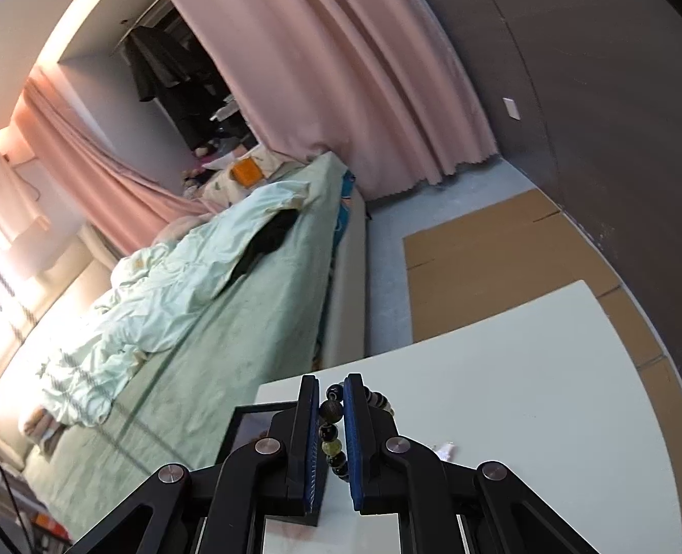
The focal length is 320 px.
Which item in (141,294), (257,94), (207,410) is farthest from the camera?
(257,94)

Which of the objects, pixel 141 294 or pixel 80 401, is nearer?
pixel 80 401

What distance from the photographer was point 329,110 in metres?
1.369

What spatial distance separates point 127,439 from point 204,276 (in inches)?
17.49

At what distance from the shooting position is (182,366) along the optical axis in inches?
23.21

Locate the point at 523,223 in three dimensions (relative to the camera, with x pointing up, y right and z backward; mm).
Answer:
(212, 677, -1018)

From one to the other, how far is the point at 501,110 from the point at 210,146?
2154 millimetres

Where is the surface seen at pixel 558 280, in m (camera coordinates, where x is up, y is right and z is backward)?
(0.004, 0.632, -0.760)

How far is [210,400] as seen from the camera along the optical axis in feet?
1.476

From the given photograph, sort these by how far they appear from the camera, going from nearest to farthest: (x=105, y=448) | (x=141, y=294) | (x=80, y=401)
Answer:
(x=105, y=448) < (x=80, y=401) < (x=141, y=294)

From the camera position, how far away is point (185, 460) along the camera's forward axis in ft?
1.189

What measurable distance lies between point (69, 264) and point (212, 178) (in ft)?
4.190

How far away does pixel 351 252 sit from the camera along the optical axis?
106.3 cm

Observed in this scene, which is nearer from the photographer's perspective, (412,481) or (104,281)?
(412,481)

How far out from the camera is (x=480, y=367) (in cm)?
26.8

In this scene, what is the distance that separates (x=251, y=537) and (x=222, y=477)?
1.9cm

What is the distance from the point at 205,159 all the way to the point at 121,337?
1970 millimetres

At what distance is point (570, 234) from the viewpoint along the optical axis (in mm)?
847

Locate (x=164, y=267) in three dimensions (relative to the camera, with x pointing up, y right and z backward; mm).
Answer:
(53, -744, -1184)

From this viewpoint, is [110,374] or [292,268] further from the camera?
[110,374]

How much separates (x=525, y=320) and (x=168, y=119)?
2825 millimetres

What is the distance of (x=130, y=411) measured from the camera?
565 mm

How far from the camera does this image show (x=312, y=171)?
1.296 meters
